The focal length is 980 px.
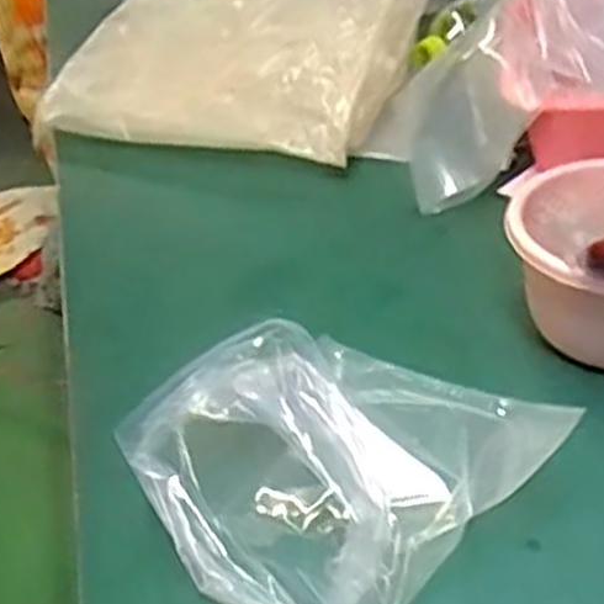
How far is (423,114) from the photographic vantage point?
2.795 ft

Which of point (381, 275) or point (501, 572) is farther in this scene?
point (381, 275)

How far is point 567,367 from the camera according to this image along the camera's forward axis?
2.058 ft

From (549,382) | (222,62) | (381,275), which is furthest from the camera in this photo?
(222,62)

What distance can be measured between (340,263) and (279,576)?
0.308 metres

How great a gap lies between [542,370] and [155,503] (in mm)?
265

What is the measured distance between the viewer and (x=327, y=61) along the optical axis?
0.853 m

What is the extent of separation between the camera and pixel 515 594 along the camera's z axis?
49.9 cm

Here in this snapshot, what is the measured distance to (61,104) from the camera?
909mm

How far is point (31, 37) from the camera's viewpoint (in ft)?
5.251

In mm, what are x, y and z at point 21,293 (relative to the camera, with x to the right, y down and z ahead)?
(-545, -16, 1872)

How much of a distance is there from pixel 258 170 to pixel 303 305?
18.1cm

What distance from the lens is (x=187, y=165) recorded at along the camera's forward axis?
846 mm

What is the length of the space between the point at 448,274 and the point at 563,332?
4.89 inches

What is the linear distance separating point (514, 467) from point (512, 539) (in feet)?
0.181

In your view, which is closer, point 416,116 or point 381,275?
point 381,275

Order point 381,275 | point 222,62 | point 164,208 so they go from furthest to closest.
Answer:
point 222,62 > point 164,208 > point 381,275

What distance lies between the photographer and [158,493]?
1.680 feet

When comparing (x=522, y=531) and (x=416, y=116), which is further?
(x=416, y=116)

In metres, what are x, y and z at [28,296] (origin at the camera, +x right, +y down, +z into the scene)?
(-0.529, -0.011, 1.865)

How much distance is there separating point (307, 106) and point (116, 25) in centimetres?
25.6

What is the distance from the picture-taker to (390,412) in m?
0.571

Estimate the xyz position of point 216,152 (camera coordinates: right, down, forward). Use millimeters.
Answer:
(-74, -128, 843)
